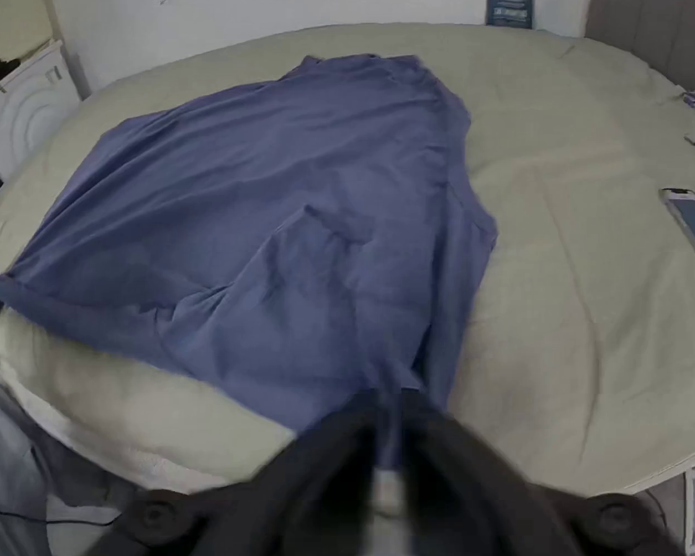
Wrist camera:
Input: Range to the point at (190, 286)? A rough figure will do. Spell it out.
Output: twenty-two centimetres
Input: depth check: the point at (531, 45) beyond the point at (617, 246)? True or false?
Output: true
Input: The point at (279, 299) and the point at (190, 286): distance? A rough figure will do. Spell it out.
Output: eight centimetres
Input: Along the viewing direction, how far away is the point at (215, 0)? A rough figure will do. Spell it out.
Output: seventy-nine centimetres
Input: Camera-to-point at (629, 238) range? A rough figure will do. Spell it out.
Output: twenty centimetres
Input: Estimate the distance between the camera and the point at (279, 299). A rough figure will do. Spell it out.
Output: twenty centimetres
Input: i need the depth for the point at (483, 341)
A rough figure will do. Spell it out.
Output: eighteen centimetres
